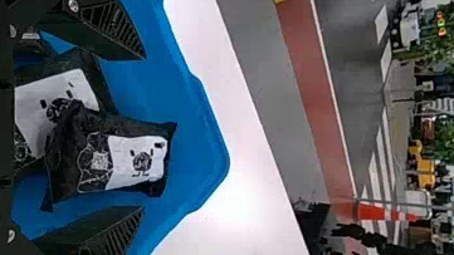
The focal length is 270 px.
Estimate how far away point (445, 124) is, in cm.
964.9
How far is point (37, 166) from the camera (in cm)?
21.7
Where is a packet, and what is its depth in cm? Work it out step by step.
Position in the image: (123, 158)
Endpoints: (47, 152), (166, 172)
Size in the image = sqrt((166 - 47)**2 + (172 - 152)**2) = 121 px
True size ~ 11.3 cm
Distance from the camera = focal length * true size / size in the image = 270 * 11.3 / 121 = 25.2 cm
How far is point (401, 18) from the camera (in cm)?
800.1
